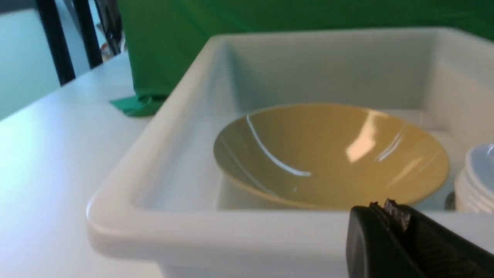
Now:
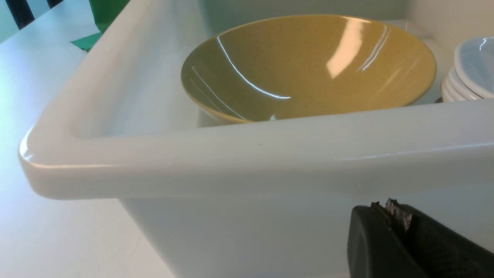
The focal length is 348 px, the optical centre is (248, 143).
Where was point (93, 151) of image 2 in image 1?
[149, 222]
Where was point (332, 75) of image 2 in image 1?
[351, 160]
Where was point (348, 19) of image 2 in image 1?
[368, 113]
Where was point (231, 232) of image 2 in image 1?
out of view
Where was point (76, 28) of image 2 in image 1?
[114, 89]
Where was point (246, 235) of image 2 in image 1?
out of view
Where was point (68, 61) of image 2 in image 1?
[104, 120]
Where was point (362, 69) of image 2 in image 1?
[379, 159]
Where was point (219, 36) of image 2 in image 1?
[248, 116]
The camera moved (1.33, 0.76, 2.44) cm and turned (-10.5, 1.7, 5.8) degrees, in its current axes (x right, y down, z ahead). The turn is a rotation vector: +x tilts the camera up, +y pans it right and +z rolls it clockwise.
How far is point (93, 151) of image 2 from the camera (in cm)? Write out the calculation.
Same point in image 1: (149, 222)
Lens distortion: small
With the camera's turn undone = (149, 222) rotated by (10.5, -1.7, -5.8) degrees = (146, 167)
Parallax in x = 146 - 93 = 53 px
Pixels from centre = 146 - 248 = -102 px
Depth = (focal length × move right - pixels from centre × move ahead) / parallax = (348 × 1.33 - (-102) × 2.44) / 53 = (462.84 - (-248.88)) / 53 = 711.72 / 53 = 13.4 cm
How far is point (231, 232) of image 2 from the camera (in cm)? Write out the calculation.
Same point in image 1: out of view, so can't triangulate
Estimated depth ≈ 18.5 cm
